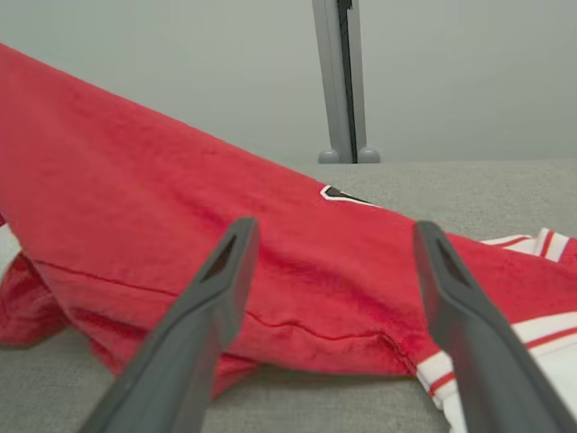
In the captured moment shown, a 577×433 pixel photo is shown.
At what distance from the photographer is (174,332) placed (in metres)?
0.076

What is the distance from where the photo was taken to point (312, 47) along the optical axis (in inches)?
23.93

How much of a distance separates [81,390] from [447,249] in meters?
0.211

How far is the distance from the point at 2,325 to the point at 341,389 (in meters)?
0.202

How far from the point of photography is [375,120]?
647 mm

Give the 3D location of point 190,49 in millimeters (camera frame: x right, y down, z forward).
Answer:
(-158, -273, 660)

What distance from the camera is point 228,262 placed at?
0.093 meters

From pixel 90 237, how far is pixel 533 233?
268 millimetres

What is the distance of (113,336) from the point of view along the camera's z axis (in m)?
0.201

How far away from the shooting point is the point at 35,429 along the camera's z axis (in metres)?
0.207

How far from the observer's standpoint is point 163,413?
0.064 m

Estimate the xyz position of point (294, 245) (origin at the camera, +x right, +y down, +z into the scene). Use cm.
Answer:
(0.4, 1.5, 21.0)

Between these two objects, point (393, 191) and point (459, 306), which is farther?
point (393, 191)

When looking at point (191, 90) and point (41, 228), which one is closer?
point (41, 228)

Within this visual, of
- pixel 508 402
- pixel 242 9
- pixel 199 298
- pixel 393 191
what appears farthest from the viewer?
pixel 242 9

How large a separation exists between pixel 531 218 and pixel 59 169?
0.296m

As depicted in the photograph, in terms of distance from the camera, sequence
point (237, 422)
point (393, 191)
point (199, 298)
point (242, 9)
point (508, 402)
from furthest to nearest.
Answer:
point (242, 9) > point (393, 191) > point (237, 422) > point (199, 298) > point (508, 402)

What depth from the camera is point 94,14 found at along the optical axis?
2.198ft

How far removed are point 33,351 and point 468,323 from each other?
262mm

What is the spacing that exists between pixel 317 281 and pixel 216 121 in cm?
57.5

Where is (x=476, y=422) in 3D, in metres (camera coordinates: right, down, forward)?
(0.032, 0.036, 0.064)

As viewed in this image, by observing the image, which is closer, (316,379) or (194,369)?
(194,369)

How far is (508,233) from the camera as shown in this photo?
25.9 cm
